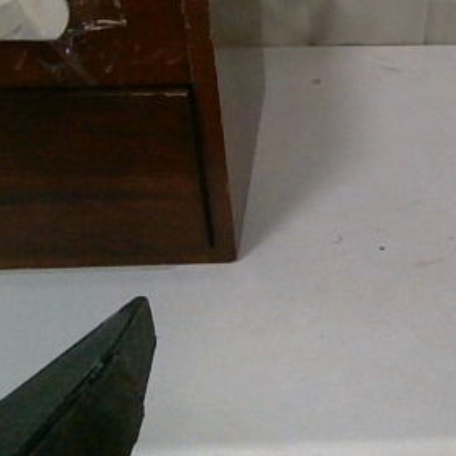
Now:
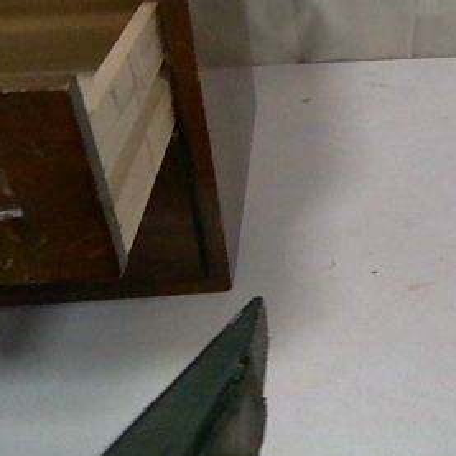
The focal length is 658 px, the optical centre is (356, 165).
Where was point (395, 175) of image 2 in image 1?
[405, 156]
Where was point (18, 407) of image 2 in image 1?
[15, 368]
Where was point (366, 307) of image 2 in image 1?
[373, 282]
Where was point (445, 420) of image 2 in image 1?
[452, 395]
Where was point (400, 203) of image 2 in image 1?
[410, 183]
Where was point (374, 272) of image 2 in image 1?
[382, 249]
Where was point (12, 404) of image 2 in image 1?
[8, 364]
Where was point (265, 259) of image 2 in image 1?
[271, 232]
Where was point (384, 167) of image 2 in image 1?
[394, 148]
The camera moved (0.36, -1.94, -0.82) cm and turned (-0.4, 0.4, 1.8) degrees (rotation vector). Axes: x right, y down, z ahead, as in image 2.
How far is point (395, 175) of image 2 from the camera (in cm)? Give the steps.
In image 1: (405, 156)
Lens distortion: small
Without the rotation = (405, 156) rotated by (0.4, -0.4, -1.8) degrees = (400, 150)
Disparity in y = 150 - 175 = -25 px
Pixels from centre = 150 - 165 = -15 px
Depth = (focal length · move down - pixels from centre · move ahead) / disparity = (658 · (-1.94) - (-15) · (-0.82)) / (-25) = (-1276.52 - 12.3) / (-25) = -1288.82 / (-25) = 51.6 cm
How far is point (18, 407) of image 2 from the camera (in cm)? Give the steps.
In image 1: (15, 368)
Lens distortion: small
Without the rotation = (15, 368) rotated by (0.4, -0.4, -1.8) degrees = (16, 374)
Disparity in y = 374 - 407 = -33 px
Pixels from centre = 374 - 165 = 209 px
Depth = (focal length · move down - pixels from centre · move ahead) / disparity = (658 · (-1.94) - 209 · (-0.82)) / (-33) = (-1276.52 - (-171.38)) / (-33) = -1105.14 / (-33) = 33.5 cm
